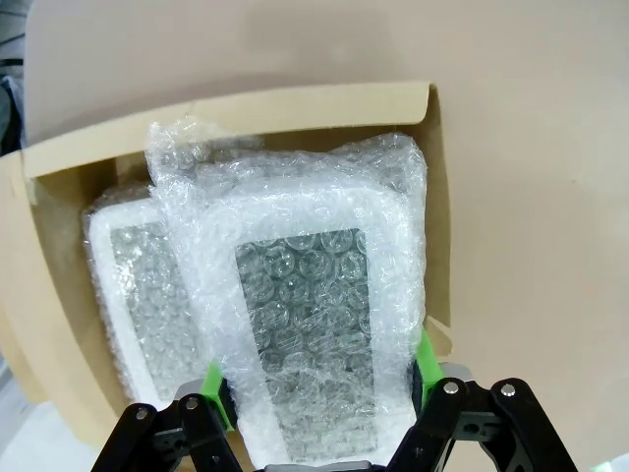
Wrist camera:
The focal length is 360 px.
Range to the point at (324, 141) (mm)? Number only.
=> 193
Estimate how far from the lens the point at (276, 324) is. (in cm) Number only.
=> 11.2
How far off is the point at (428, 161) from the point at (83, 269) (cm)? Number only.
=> 21.2
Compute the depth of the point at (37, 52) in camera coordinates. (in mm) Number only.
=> 181
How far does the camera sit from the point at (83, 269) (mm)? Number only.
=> 169
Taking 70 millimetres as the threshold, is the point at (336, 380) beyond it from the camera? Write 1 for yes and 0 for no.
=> 1
